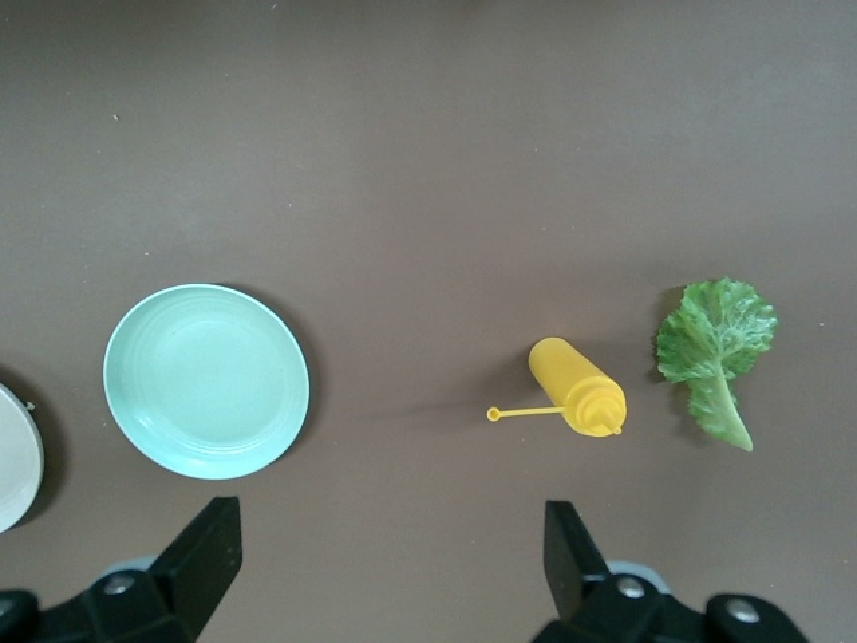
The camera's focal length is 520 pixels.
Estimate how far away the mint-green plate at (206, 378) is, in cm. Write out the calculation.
True size ≈ 19.8 cm
Edges: (103, 381), (308, 381)
Apparent size = 308 − 103 = 205 px
Depth = focal length × true size ÷ apparent size = 520 × 19.8 ÷ 205 = 50.2 cm
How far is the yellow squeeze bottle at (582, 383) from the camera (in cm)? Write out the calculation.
True size ≈ 4.8 cm
Edges: (555, 411), (598, 368)
Apparent size = √((598 − 555)² + (411 − 368)²) = 61 px
Depth = focal length × true size ÷ apparent size = 520 × 4.8 ÷ 61 = 40.9 cm
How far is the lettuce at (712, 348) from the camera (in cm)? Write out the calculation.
True size ≈ 14.7 cm
Edges: (698, 422), (727, 278)
Apparent size = √((727 − 698)² + (422 − 278)²) = 147 px
Depth = focal length × true size ÷ apparent size = 520 × 14.7 ÷ 147 = 52.0 cm
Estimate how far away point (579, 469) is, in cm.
55.4
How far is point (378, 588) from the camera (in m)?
0.579
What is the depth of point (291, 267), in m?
0.505
